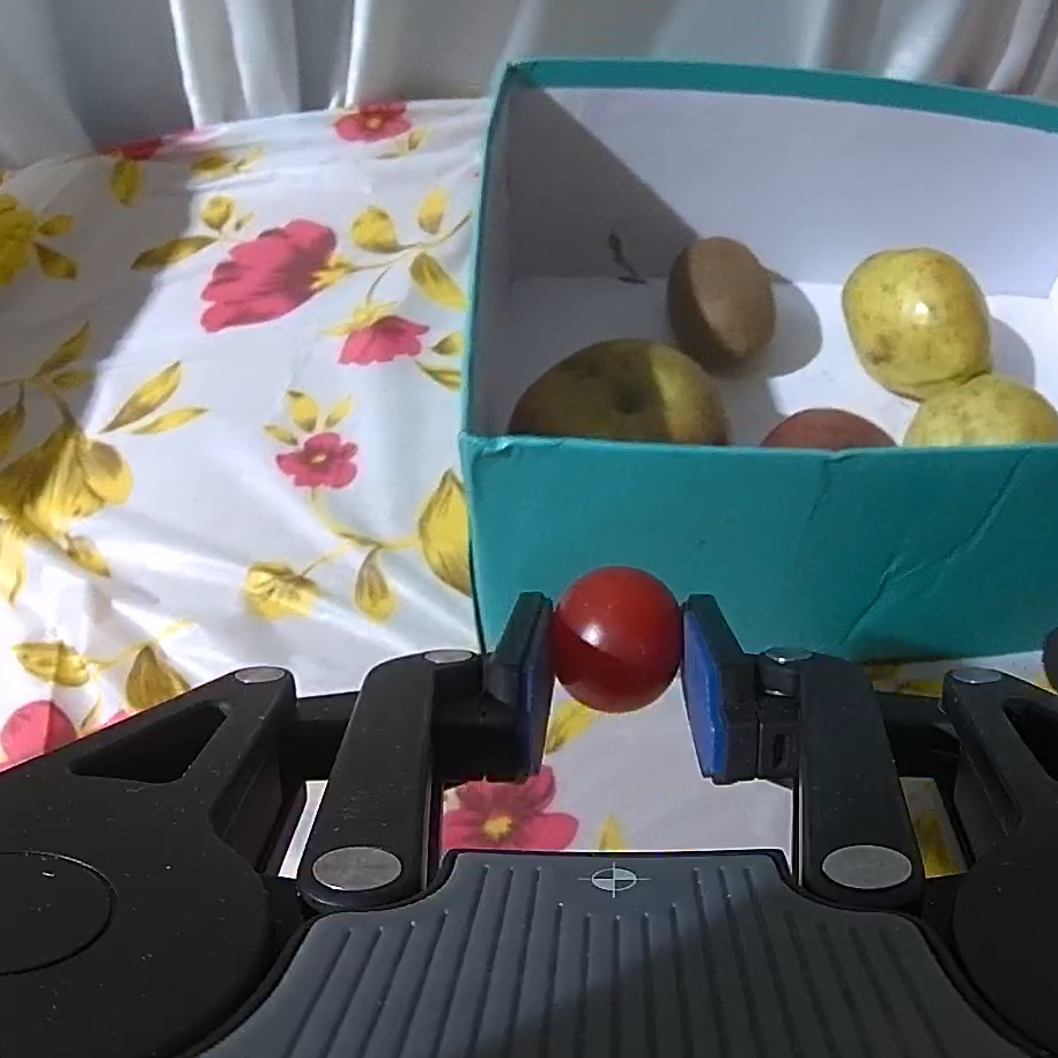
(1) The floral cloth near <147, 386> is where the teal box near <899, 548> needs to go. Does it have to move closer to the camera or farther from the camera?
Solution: Farther
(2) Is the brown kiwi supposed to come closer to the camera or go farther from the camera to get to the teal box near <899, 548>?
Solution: Closer
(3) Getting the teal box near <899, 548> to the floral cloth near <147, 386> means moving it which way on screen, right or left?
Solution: Left
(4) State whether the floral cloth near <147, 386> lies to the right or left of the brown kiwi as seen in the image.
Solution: Left
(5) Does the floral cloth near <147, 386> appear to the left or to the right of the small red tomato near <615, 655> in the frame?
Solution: Left
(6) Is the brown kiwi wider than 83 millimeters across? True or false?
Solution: False
